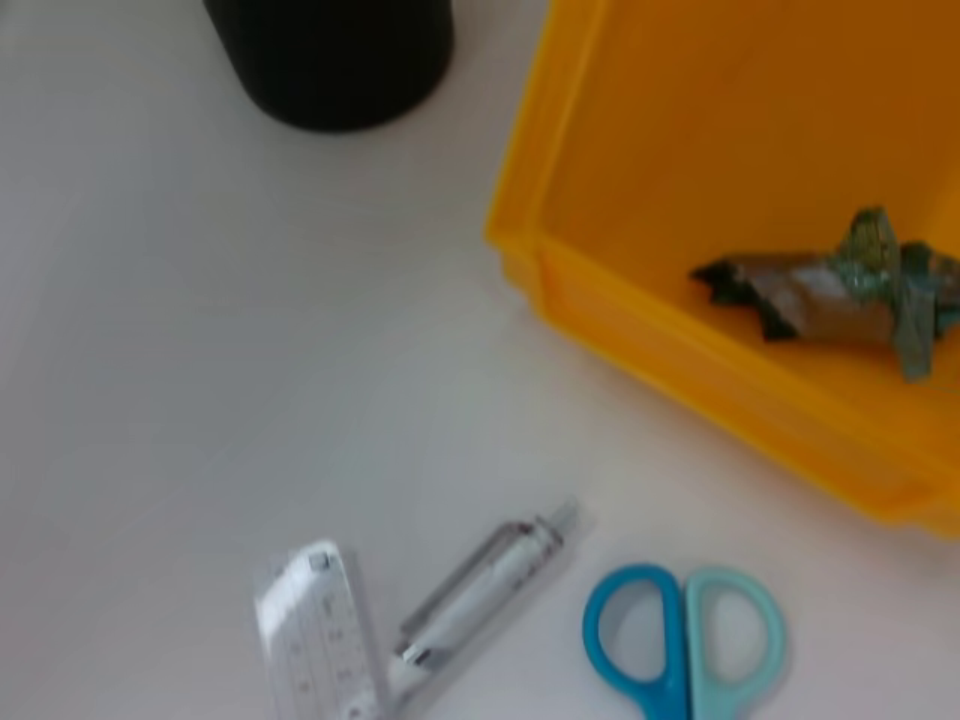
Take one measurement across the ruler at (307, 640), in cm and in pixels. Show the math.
Real size ≈ 2.9 cm
Edge pixels: (263, 650), (369, 627)
Size in the image = √((369 − 263)² + (650 − 627)²) = 108 px
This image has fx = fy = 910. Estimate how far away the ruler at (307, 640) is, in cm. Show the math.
Depth = focal length × real size / size in the image = 910 × 2.9 / 108 = 24.4 cm
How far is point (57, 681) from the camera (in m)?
0.25
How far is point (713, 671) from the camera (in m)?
0.24
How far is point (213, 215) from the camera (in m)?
0.31
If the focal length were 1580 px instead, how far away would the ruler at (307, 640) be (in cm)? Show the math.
Depth = focal length × real size / size in the image = 1580 × 2.9 / 108 = 42.4 cm
